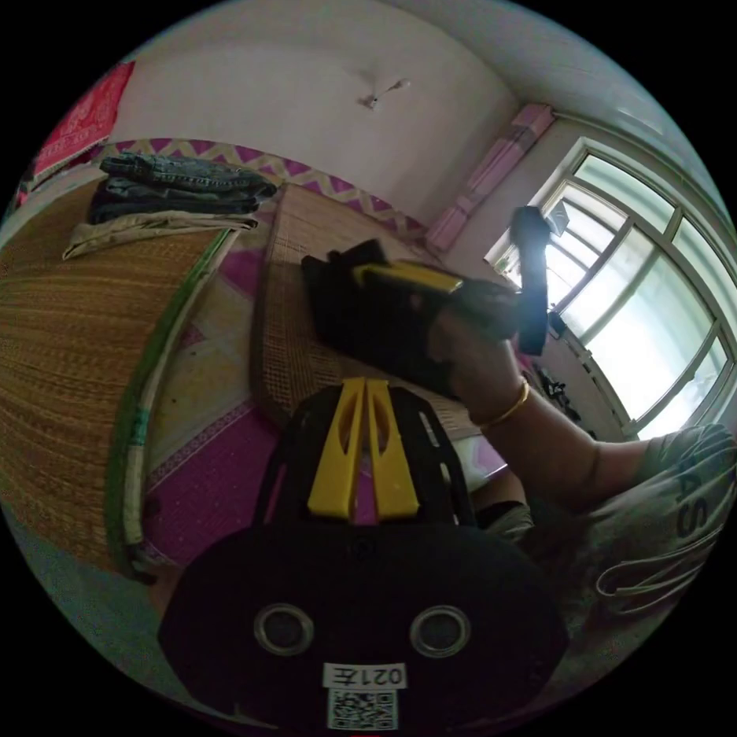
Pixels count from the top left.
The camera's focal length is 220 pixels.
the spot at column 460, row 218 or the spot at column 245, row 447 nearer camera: spot at column 245, row 447
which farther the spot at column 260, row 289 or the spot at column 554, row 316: spot at column 554, row 316
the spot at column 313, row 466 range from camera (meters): 0.072
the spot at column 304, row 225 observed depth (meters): 0.690
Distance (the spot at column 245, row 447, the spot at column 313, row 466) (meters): 0.161
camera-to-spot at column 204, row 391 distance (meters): 0.201
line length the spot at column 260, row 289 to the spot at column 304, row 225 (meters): 0.508
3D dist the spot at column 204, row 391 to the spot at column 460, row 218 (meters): 2.383
